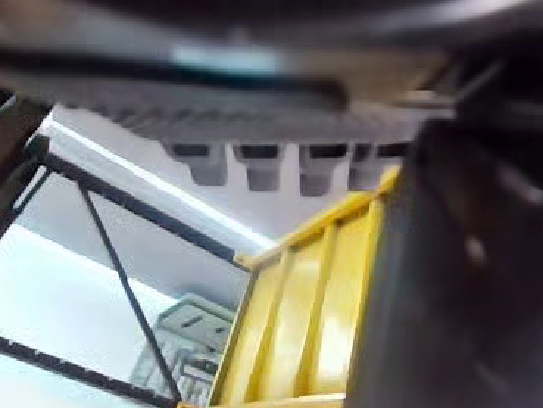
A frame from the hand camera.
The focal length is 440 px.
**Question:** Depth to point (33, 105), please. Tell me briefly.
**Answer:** The camera is separated from point (33, 105) by 73.5 centimeters.

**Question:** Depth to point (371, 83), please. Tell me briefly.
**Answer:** The camera is separated from point (371, 83) by 5.3 centimeters.

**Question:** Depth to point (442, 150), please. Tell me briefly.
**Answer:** The camera is separated from point (442, 150) by 5.2 centimeters.

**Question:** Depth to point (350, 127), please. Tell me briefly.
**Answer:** The camera is separated from point (350, 127) by 6.5 centimeters.

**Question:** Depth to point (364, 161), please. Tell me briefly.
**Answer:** The camera is separated from point (364, 161) by 9.9 centimeters.

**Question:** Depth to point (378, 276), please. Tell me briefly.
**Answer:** The camera is separated from point (378, 276) by 6.2 centimeters.

